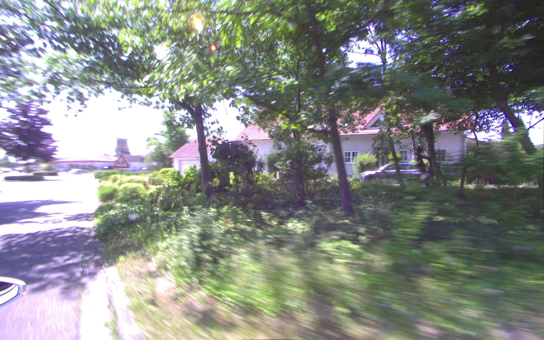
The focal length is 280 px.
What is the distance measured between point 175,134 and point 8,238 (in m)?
31.8

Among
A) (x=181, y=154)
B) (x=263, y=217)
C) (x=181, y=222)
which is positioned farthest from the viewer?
(x=181, y=154)

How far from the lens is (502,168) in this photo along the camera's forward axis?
14.7ft

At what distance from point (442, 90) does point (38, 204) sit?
14481 millimetres

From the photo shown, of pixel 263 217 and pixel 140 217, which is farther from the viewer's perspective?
pixel 140 217

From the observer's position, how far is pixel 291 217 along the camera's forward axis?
6.82 m

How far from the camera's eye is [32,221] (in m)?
8.23

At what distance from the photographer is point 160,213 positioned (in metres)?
5.86

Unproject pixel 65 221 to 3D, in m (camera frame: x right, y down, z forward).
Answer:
(-6.24, 1.34, 8.39)

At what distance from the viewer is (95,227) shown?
21.3 ft

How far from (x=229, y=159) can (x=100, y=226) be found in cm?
376

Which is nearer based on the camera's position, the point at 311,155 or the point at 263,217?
the point at 263,217

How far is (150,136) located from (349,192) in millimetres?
37183

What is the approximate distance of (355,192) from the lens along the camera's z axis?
1186 centimetres

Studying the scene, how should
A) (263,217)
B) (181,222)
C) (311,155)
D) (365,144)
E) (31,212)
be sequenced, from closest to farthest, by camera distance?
(181,222), (263,217), (311,155), (31,212), (365,144)

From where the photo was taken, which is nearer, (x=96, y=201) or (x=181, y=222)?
(x=181, y=222)

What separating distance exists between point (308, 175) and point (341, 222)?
3.29m

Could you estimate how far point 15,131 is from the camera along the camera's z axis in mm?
35485

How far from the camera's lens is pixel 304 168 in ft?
27.5

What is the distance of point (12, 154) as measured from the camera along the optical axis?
3505cm

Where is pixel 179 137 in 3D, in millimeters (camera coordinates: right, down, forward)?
(-11778, -4605, 35233)

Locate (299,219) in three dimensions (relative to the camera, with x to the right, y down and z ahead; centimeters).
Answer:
(64, 102, 671)

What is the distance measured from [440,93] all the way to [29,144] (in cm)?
4400
